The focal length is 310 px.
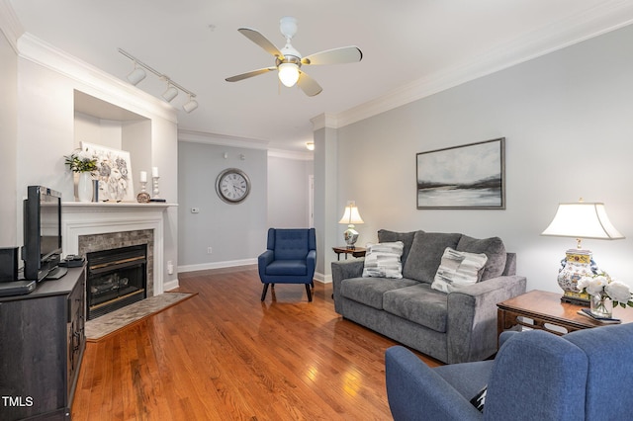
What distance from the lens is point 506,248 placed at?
2.88 m

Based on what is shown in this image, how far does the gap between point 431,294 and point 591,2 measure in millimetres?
2487

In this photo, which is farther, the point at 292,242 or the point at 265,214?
the point at 265,214

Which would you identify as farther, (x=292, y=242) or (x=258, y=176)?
(x=258, y=176)

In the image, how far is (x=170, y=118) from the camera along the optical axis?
4.62 m

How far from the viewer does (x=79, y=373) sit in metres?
2.26

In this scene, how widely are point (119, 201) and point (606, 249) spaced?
16.1 feet

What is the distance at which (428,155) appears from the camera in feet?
11.7

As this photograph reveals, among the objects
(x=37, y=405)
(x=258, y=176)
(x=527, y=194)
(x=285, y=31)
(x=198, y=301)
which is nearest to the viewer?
(x=37, y=405)

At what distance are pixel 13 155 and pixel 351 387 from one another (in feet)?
10.9

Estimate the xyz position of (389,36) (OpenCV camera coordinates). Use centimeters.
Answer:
(62, -149, 262)

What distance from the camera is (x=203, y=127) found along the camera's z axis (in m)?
5.59

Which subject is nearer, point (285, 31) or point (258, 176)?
point (285, 31)

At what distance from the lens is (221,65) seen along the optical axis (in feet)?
10.4

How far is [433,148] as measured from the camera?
3541 mm

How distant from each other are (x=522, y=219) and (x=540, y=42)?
152 cm

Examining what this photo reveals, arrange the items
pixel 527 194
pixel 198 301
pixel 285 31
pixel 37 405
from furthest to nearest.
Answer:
pixel 198 301 > pixel 527 194 > pixel 285 31 > pixel 37 405

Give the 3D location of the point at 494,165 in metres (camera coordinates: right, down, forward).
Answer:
(1.72, -0.44, 2.96)

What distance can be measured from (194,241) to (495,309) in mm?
5222

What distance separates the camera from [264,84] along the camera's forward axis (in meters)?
3.64

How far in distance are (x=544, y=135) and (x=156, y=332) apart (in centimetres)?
399

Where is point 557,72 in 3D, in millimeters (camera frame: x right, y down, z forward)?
(2003, -1148, 2547)

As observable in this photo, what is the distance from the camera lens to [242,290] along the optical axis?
459 centimetres
